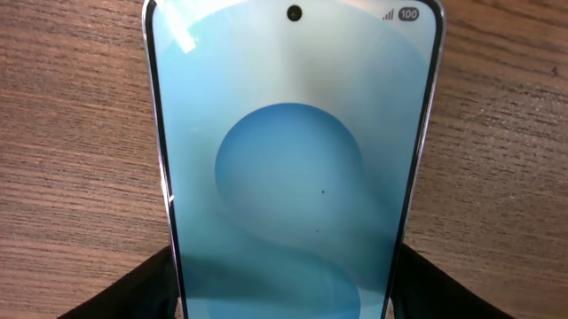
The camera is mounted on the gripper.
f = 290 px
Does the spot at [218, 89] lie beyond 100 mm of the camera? nope
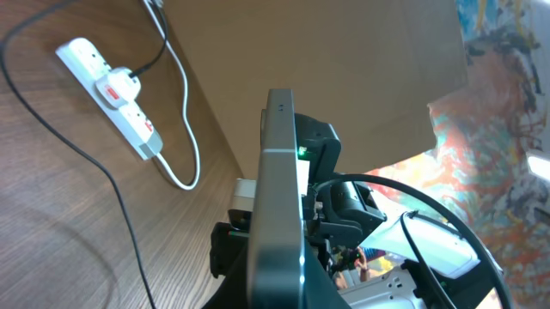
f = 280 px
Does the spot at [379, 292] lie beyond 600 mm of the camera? nope
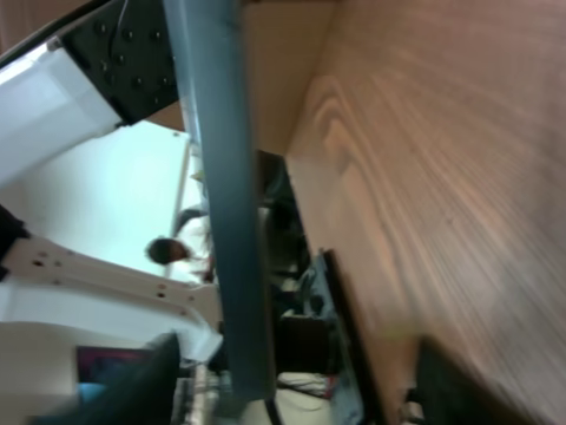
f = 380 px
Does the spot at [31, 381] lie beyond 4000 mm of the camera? nope
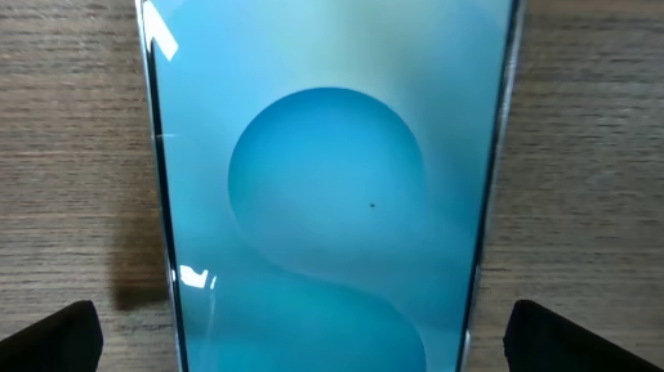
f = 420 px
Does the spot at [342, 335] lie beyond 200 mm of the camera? nope
